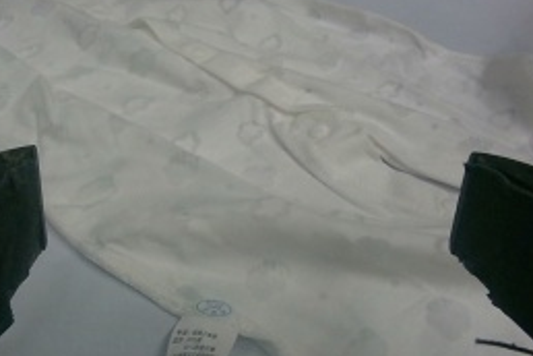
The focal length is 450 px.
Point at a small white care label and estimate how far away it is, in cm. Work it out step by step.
Location: (205, 334)
Opposite edges: (170, 338), (234, 338)
Span in pixels = 234 − 170 = 64 px
Physical span ≈ 2.3 cm
Depth = focal length × physical span / span in pixels = 450 × 2.3 / 64 = 16.2 cm
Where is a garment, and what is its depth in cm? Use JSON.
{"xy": [257, 127], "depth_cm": 24.2}
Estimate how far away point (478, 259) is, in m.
0.084
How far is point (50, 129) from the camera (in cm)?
22.9
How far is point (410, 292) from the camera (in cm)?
17.6
